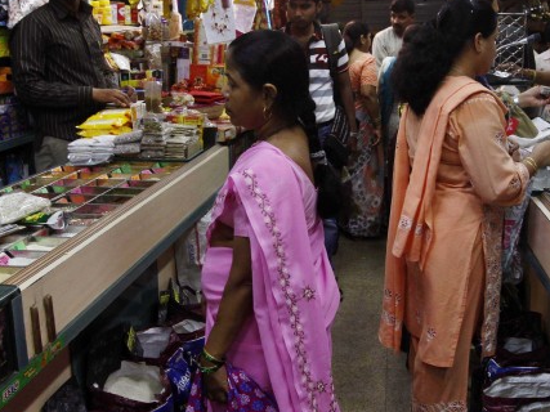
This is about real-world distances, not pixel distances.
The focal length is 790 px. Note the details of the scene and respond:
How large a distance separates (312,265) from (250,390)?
0.39 meters

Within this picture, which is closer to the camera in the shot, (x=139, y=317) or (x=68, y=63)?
(x=139, y=317)

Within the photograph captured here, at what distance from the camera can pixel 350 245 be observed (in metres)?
6.37

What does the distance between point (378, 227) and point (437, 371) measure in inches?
143

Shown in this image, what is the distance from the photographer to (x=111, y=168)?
3586mm

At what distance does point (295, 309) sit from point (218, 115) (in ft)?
8.63

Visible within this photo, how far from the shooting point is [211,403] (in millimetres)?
2243

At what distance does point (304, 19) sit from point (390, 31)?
218 centimetres

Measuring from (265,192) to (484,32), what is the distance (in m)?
1.18

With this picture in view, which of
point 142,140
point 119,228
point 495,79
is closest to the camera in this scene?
point 119,228

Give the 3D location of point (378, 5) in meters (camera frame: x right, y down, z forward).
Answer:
(1.63, -3.12, 12.54)

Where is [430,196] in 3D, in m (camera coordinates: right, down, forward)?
(0.55, -0.03, 2.78)

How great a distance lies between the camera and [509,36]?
8664 mm

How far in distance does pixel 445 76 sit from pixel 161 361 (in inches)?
58.3

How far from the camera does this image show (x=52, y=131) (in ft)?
14.5

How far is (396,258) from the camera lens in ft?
9.63

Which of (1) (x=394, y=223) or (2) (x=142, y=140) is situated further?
(2) (x=142, y=140)

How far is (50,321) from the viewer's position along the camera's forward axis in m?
2.13

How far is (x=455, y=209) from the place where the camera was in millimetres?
2787

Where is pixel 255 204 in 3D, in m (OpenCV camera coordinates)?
(-0.05, 0.00, 2.07)

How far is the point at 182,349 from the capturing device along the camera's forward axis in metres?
3.11

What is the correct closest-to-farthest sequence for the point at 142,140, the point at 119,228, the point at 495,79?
the point at 119,228, the point at 142,140, the point at 495,79
